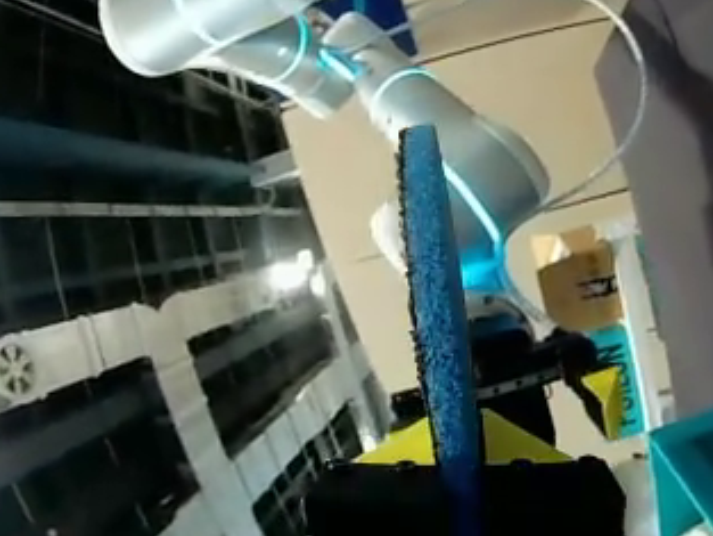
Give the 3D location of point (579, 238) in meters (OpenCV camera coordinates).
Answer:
(0.756, -0.095, 1.514)

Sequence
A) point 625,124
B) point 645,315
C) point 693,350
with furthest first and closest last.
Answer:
1. point 645,315
2. point 625,124
3. point 693,350

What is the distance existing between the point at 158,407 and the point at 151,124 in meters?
3.857

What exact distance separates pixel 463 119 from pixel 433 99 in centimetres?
6.3

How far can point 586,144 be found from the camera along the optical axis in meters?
1.948

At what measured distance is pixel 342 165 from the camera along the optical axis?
2.208 meters

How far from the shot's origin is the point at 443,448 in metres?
0.082

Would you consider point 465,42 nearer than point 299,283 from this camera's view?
Yes

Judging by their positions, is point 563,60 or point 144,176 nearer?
point 563,60

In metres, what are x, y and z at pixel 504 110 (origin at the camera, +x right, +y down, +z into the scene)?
(0.651, -0.709, 2.009)

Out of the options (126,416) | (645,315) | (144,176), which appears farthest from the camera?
(144,176)

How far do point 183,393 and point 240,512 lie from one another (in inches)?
66.41

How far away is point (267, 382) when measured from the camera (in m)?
7.158

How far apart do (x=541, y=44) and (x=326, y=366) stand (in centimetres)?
706.9

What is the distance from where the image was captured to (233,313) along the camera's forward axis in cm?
690.2

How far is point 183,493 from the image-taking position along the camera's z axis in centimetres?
494.9

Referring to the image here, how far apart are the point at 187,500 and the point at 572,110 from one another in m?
5.407

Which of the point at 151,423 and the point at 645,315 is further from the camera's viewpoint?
the point at 151,423

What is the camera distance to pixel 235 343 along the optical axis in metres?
6.848

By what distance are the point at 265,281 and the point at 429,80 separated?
7.250m

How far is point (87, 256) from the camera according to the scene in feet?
16.721

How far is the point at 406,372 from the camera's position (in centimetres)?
245.8

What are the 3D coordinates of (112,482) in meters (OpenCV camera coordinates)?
(-2.633, 2.194, 4.186)
